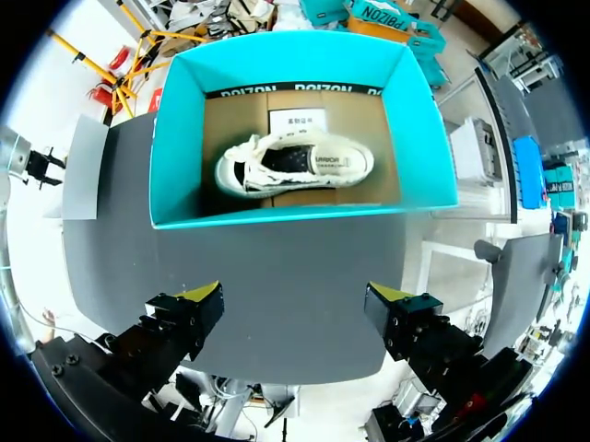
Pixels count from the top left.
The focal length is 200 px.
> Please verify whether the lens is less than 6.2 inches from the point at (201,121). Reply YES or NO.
NO
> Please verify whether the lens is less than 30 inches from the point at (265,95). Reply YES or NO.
YES
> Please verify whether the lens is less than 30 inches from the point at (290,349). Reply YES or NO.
YES
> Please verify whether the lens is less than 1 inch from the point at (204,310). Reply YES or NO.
NO
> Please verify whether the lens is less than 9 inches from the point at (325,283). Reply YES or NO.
NO
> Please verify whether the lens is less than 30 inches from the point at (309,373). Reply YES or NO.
YES
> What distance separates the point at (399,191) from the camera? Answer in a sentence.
Relative to the camera, the point at (399,191) sits at a depth of 13.5 inches.
